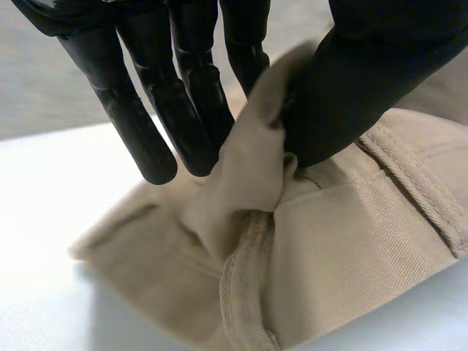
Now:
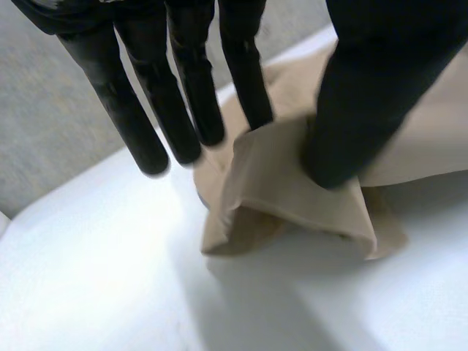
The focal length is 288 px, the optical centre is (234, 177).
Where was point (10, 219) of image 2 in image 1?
out of view
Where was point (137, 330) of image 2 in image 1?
out of view
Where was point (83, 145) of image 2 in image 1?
[15, 109]
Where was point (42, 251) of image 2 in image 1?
out of view
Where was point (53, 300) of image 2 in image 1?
out of view
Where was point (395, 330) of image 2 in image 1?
out of view
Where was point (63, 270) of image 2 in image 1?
out of view
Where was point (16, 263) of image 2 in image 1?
out of view
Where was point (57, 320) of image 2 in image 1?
out of view
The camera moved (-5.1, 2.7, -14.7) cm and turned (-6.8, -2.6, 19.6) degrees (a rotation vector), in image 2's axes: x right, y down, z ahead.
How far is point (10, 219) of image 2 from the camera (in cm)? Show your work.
In image 1: out of view, so can't triangulate
Depth by eye ≈ 65.9 cm
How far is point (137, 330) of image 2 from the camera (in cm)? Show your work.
In image 1: out of view, so can't triangulate
Depth by eye ≈ 24.6 cm
